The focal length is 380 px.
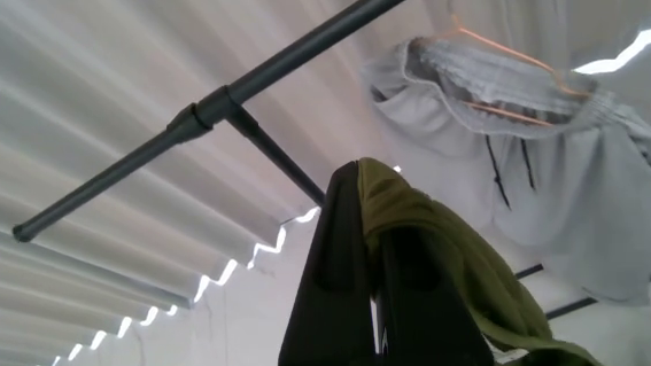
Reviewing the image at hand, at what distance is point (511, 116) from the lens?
1.496ft

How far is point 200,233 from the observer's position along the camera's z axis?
1593mm

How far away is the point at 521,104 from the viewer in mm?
447

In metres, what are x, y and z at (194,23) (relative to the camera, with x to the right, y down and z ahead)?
(-0.341, -0.416, 0.970)

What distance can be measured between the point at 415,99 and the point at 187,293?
171.2 centimetres

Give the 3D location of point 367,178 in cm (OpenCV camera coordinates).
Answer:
(1.0, -0.1, 9.2)

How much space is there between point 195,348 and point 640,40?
2204mm

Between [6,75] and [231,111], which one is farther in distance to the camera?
[6,75]

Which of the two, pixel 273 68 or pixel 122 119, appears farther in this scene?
pixel 122 119

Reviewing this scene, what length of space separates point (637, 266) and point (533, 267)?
58.3 centimetres

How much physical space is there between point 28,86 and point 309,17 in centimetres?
78.1

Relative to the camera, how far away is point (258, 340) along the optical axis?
1.55 m

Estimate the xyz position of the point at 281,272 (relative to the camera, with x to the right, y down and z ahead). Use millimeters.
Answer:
(-197, 407, 1684)

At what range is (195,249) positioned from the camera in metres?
1.66

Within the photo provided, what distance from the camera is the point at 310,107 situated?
124.8 cm

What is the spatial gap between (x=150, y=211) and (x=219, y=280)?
1.889ft

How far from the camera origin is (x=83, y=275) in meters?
1.56

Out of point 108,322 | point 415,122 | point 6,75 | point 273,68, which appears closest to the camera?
point 273,68

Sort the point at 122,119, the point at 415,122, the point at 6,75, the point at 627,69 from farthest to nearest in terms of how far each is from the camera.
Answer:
the point at 627,69
the point at 122,119
the point at 6,75
the point at 415,122

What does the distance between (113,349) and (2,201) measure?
108.2 centimetres

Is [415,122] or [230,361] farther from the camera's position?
[230,361]

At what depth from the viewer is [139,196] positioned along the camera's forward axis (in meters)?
1.36

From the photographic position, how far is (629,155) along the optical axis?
39.6cm
